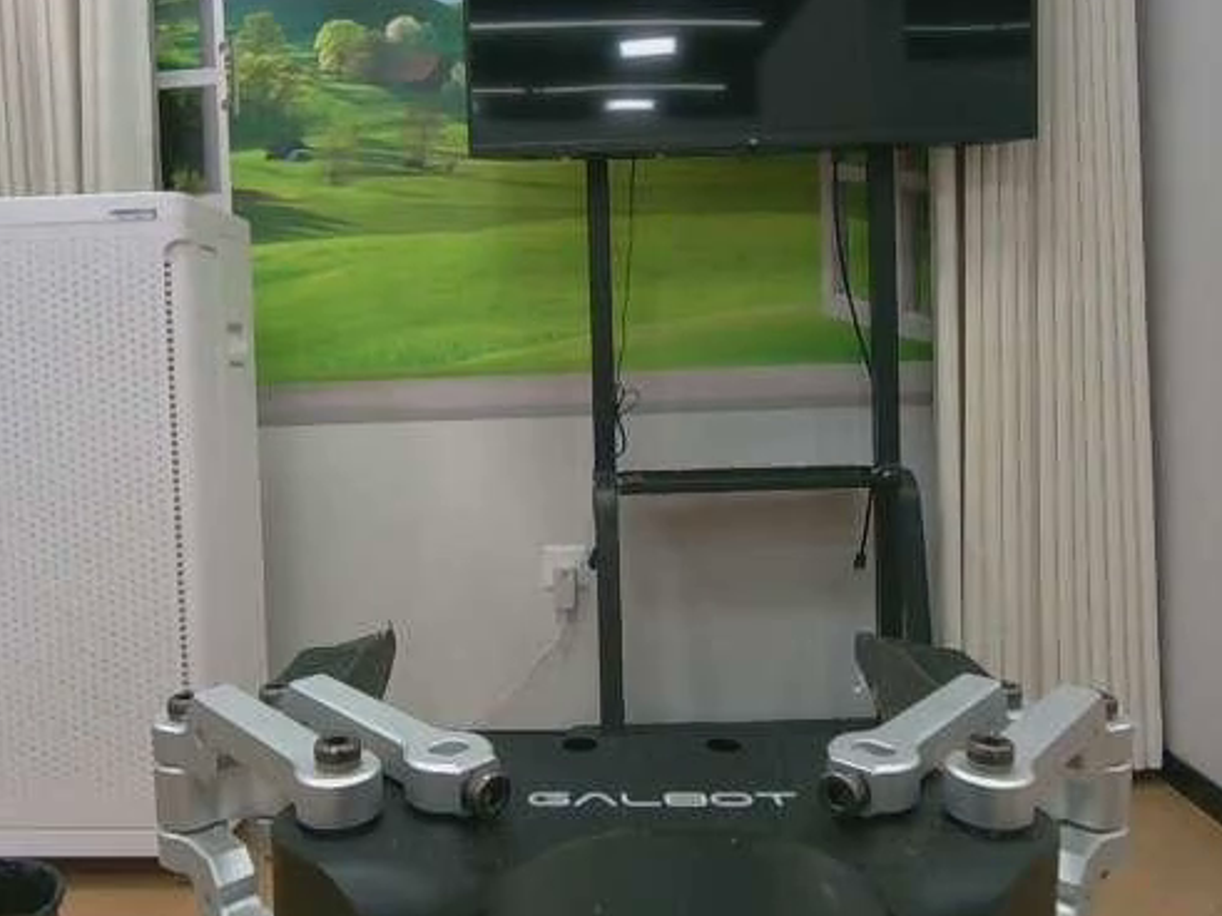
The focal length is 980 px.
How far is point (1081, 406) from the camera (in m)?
1.720
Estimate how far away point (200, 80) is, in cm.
193.4
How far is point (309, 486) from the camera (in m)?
1.967
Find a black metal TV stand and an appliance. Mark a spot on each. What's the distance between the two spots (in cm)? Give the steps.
Black metal TV stand: at (899, 518), depth ≈ 166.9 cm
Appliance: at (41, 352), depth ≈ 144.1 cm
Gap across the image ≈ 137.8 cm
Depth gap = 166.9 - 144.1 = 22.8 cm
Total distance = √(gap across the image² + depth gap²) = √(137.8² + 22.8²) = 139.7 cm
